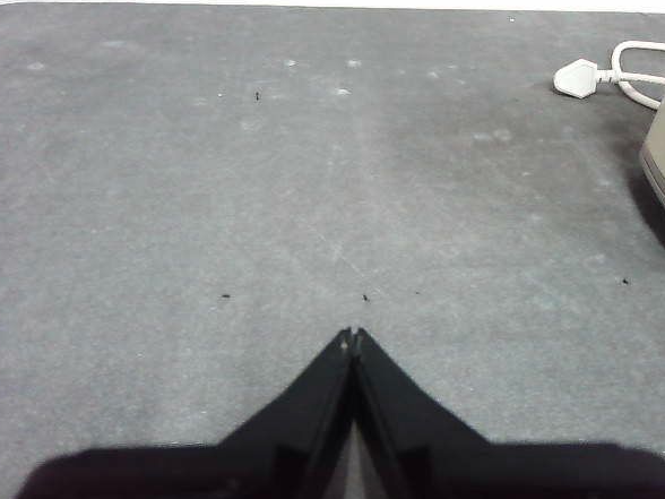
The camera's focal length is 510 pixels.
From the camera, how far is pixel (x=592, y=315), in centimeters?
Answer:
It's about 26.3cm away.
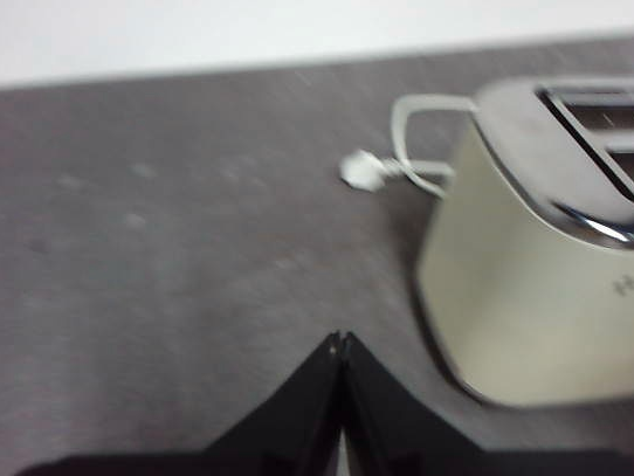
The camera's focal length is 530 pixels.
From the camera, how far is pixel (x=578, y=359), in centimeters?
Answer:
It's about 30.6cm away.
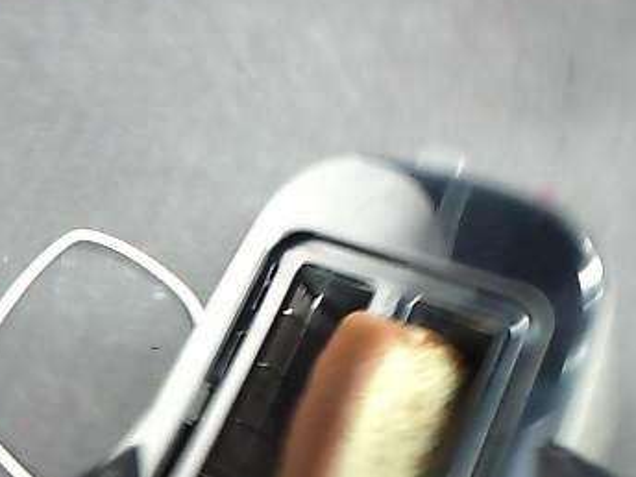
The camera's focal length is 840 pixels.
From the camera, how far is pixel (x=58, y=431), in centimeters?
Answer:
It's about 56.5cm away.
